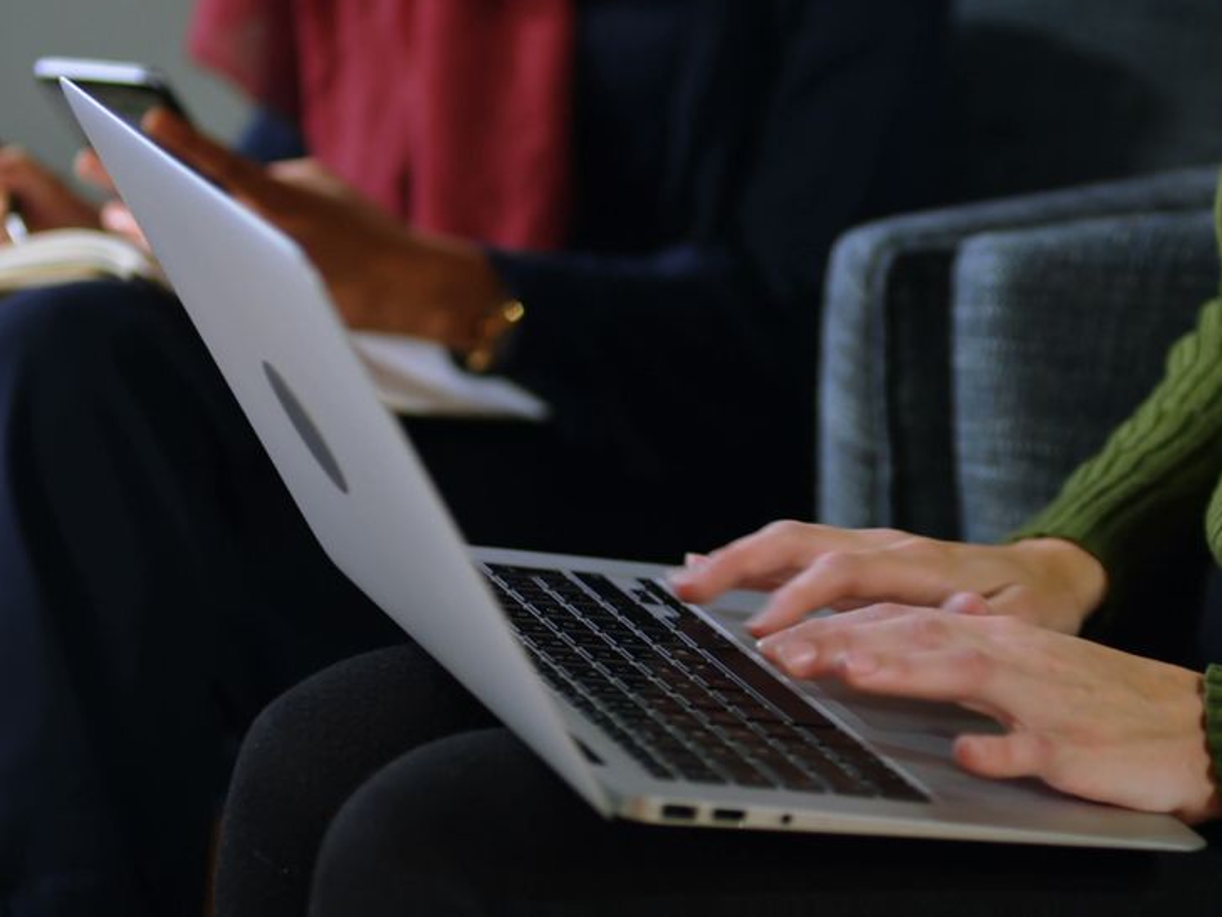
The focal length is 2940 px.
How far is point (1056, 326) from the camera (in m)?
1.672
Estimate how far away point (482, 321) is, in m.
1.867
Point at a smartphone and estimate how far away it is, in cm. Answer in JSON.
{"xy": [108, 88], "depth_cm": 164.4}
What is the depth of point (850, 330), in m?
1.749
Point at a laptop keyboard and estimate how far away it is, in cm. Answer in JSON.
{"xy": [680, 691], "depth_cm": 108.5}
